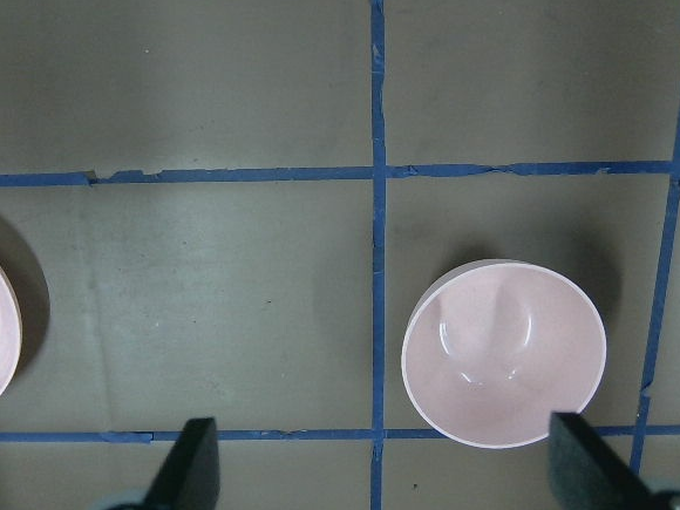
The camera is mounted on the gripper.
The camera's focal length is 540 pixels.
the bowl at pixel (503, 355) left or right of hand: right
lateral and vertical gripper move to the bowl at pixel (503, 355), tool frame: right by 0.13 m / down by 0.08 m
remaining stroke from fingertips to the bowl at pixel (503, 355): 0.30 m
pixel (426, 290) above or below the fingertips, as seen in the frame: above
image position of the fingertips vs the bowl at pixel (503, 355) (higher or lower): lower
